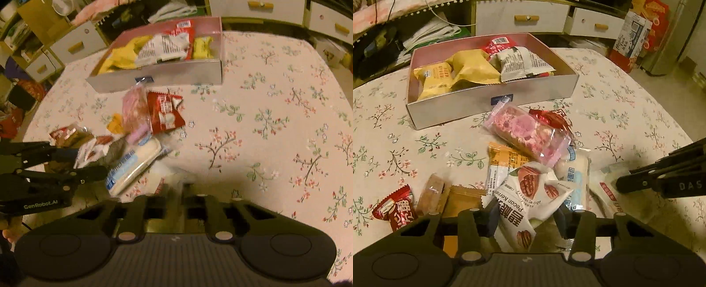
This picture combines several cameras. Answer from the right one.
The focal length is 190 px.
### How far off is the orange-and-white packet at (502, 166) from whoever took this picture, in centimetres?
Its depth is about 19.5 centimetres.

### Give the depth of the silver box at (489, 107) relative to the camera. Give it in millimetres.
Close to 252 millimetres.

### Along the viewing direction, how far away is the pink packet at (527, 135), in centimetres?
Around 20.2 centimetres.

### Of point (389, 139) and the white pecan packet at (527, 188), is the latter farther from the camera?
No.

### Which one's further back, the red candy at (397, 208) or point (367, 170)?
That would be point (367, 170).

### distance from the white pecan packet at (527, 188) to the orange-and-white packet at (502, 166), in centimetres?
About 6.2 centimetres apart.

